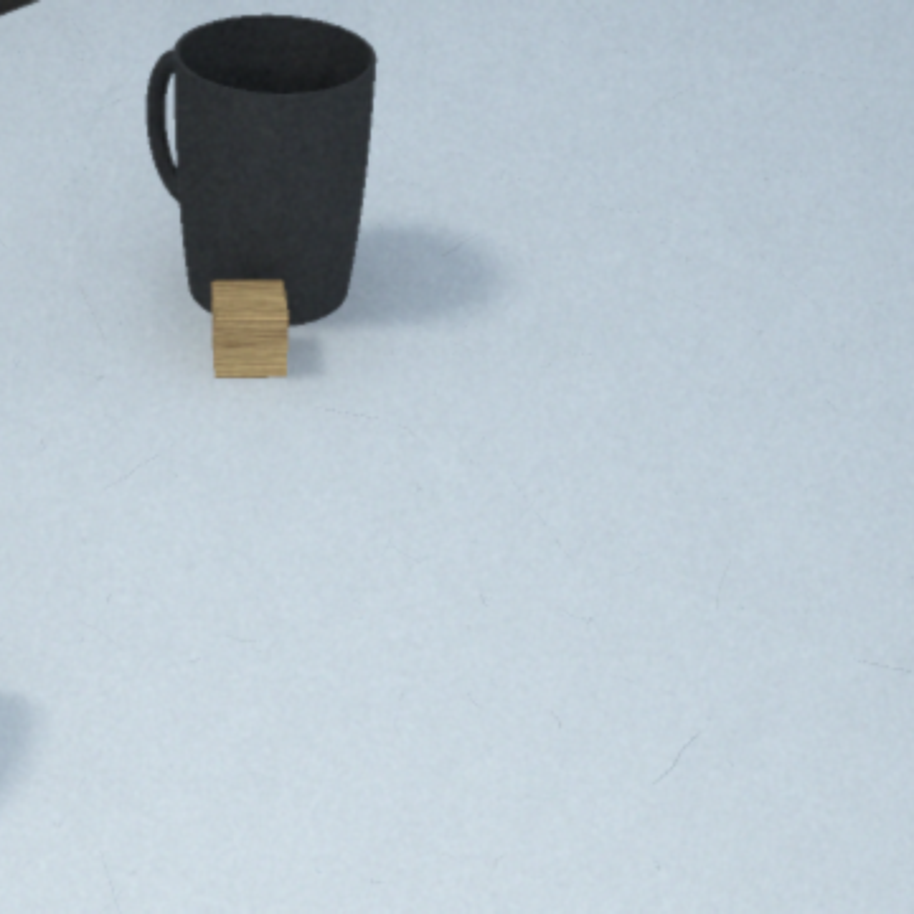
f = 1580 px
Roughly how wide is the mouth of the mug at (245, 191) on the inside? 3 in
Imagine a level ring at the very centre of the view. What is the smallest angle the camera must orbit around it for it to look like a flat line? 37 degrees
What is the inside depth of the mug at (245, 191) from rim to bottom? 5 in
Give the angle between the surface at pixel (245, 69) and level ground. 89 degrees
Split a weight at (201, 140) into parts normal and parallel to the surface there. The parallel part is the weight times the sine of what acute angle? 89 degrees
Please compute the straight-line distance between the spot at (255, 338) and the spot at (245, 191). 3 in
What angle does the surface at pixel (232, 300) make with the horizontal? 0 degrees
